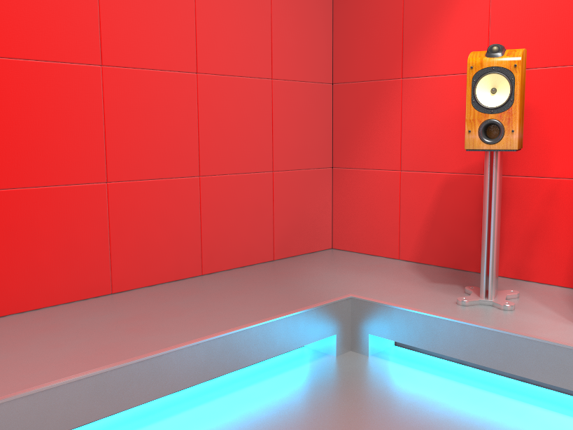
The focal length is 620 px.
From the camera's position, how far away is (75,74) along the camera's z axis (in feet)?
8.49

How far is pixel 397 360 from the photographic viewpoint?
2.64 meters

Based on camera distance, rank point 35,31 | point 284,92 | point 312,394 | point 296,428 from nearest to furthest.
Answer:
point 296,428 → point 312,394 → point 35,31 → point 284,92

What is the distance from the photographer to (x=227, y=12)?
3.11 m

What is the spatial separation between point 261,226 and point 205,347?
1.30 metres

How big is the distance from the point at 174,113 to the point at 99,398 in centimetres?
147

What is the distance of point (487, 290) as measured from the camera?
8.69 ft

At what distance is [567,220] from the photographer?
2801mm

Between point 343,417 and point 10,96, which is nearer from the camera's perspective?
point 343,417

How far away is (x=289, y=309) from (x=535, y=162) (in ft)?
4.45

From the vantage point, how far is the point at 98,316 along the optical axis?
2.46 meters

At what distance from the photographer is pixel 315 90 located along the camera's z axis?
11.8 feet

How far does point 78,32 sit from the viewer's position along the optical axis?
258 cm

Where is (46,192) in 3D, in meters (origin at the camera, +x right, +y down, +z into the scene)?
(-0.98, -0.09, 2.54)

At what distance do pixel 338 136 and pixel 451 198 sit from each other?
84cm

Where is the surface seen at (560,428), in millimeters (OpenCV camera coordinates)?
(897, 699, 2012)

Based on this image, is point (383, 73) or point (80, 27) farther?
point (383, 73)

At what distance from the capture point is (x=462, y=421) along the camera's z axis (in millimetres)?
2075

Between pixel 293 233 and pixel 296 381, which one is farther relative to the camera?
pixel 293 233

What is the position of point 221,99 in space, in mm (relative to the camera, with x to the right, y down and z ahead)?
(-327, -583, 3130)

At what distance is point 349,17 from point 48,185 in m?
1.96

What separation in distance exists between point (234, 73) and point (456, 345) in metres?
1.73

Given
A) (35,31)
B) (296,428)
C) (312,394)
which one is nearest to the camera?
(296,428)
